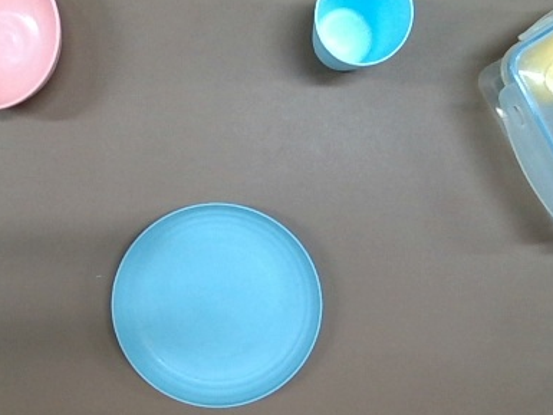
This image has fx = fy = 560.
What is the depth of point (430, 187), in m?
0.531
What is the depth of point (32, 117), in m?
0.524
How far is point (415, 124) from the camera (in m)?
0.523
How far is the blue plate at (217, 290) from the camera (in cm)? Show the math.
Actual span ≈ 20.2 cm
Edge pixels: (112, 305), (321, 305)
Span in pixels = 321 − 112 = 209 px
Depth = focal length × actual span / span in pixels = 560 × 20.2 / 209 = 54.1 cm
